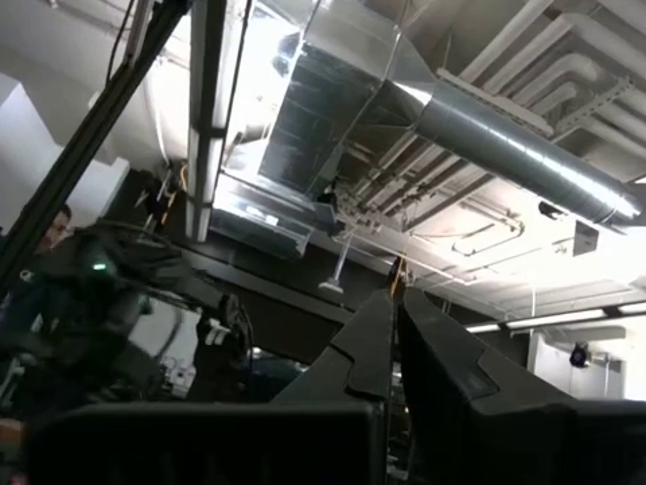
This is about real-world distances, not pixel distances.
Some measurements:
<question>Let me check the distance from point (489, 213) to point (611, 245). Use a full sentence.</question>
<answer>Measured point to point, point (489, 213) and point (611, 245) are 0.99 meters apart.</answer>
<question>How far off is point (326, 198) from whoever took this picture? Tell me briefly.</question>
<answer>The image puts point (326, 198) at a depth of 4.29 meters.</answer>
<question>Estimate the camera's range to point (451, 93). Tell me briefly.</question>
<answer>Along the camera's viewing axis, point (451, 93) is 2.33 meters out.</answer>
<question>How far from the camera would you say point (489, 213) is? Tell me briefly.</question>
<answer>The z-distance from the camera to point (489, 213) is 3.70 meters.</answer>
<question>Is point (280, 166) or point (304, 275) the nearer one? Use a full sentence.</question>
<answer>Of point (280, 166) and point (304, 275), nearest the camera position is point (280, 166).</answer>
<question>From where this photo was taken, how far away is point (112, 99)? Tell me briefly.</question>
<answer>The camera is separated from point (112, 99) by 0.80 meters.</answer>
